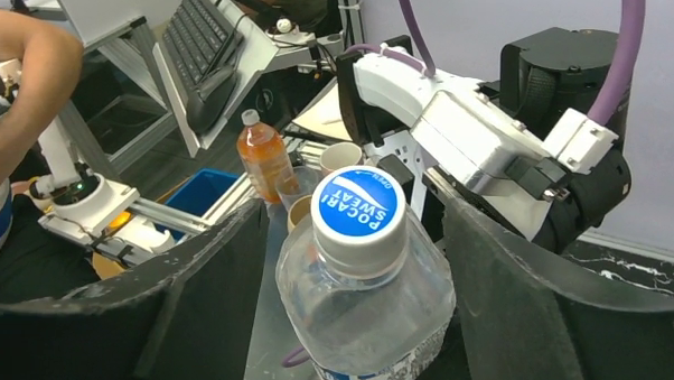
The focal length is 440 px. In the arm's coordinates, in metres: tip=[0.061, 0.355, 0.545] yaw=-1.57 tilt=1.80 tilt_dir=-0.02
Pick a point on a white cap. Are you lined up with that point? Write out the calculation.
White cap: at (358, 202)
Where the gripper would land if lowered vertically: (351, 203)
Offset right in the picture ≈ 0.003 m
Offset up in the picture ≈ -0.011 m
Picture right, in the arm's axes = (cos(yaw), sin(yaw)) = (cos(-1.57), sin(-1.57)) = (0.001, -1.000)
Picture up, in the arm's axes = (-sin(yaw), cos(yaw)) = (1.000, 0.001)
Move = offset right × picture right + offset up × picture up = 0.003 × (0.001, -1.000) + (-0.011) × (1.000, 0.001) = (-0.011, -0.003) m
Goal = tip + move = (0.061, 0.355) + (-0.011, -0.003) = (0.050, 0.352) m
Length of the move = √((-0.011)² + (-0.003)²) = 0.011 m
Lined up (within 0.02 m)? 0.011 < 0.02, so yes
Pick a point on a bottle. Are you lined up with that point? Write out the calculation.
Bottle: at (364, 280)
Where the gripper would land if lowered vertically: (351, 203)
Offset right in the picture ≈ 0.002 m
Offset up in the picture ≈ -0.021 m
Picture right, in the arm's axes = (cos(yaw), sin(yaw)) = (cos(-1.57), sin(-1.57)) = (0.001, -1.000)
Picture up, in the arm's axes = (-sin(yaw), cos(yaw)) = (1.000, 0.001)
Move = offset right × picture right + offset up × picture up = 0.002 × (0.001, -1.000) + (-0.021) × (1.000, 0.001) = (-0.021, -0.002) m
Goal = tip + move = (0.061, 0.355) + (-0.021, -0.002) = (0.040, 0.353) m
Length of the move = √((-0.021)² + (-0.002)²) = 0.021 m
Lined up (within 0.02 m)? 0.021 ≥ 0.02, so no
